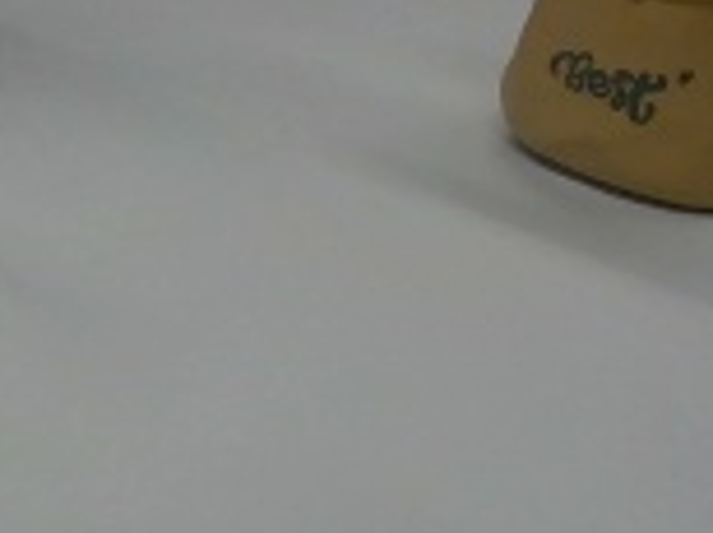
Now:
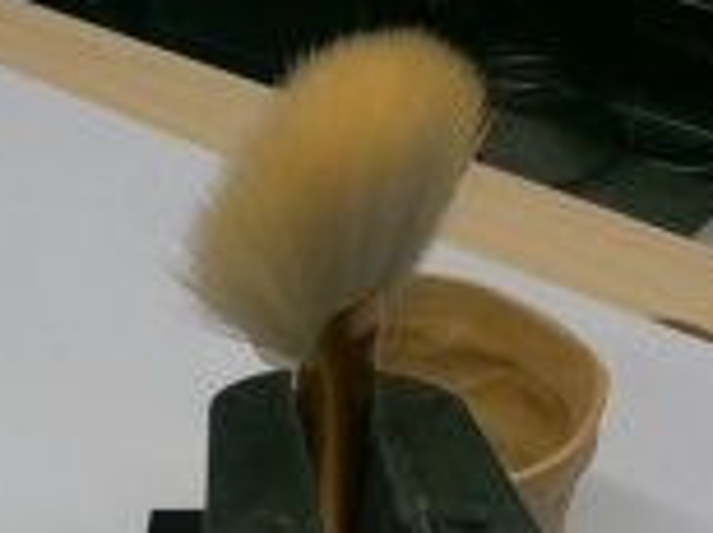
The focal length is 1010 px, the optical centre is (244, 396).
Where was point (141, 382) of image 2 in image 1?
[373, 44]
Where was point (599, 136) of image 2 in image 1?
out of view
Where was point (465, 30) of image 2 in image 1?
out of view
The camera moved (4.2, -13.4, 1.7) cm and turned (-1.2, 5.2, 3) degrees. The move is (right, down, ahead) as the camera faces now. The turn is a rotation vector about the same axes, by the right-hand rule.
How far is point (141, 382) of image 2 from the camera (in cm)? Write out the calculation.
Match in image 1: (373, 44)
Lens distortion: small
With the camera's turn undone = (373, 44) rotated by (1.2, -5.2, -3) degrees = (262, 19)
Shift in y = 19 - 382 = -363 px
Pixels from centre = 19 - 396 = -377 px
Depth = (focal length · move down - pixels from centre · move ahead) / shift = (1010 · (-13.4) - (-377) · 1.7) / (-363) = (-13534 - (-640.9)) / (-363) = -12893.1 / (-363) = 35.5 cm
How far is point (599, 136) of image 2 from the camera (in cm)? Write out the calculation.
Match in image 1: out of view, so can't triangulate
Estimated depth ≈ 177.6 cm
